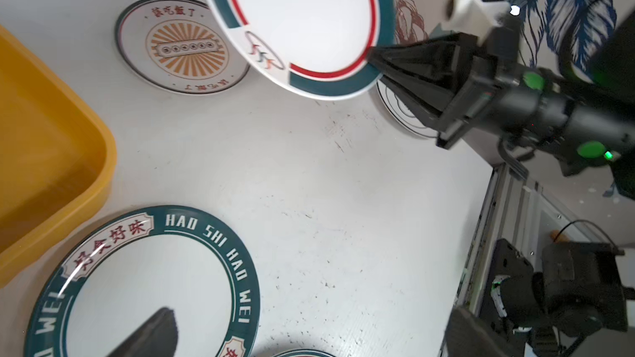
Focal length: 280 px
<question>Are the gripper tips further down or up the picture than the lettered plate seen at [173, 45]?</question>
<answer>In the picture, the gripper tips appear further down.</answer>
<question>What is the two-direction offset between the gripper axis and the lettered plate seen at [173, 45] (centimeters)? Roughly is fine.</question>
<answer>To center the lettered plate seen at [173, 45] on the tool axis, the gripper moves 19 cm left and 4 cm up.</answer>
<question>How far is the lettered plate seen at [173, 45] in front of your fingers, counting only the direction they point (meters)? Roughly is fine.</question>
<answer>Estimated 0.38 m.</answer>
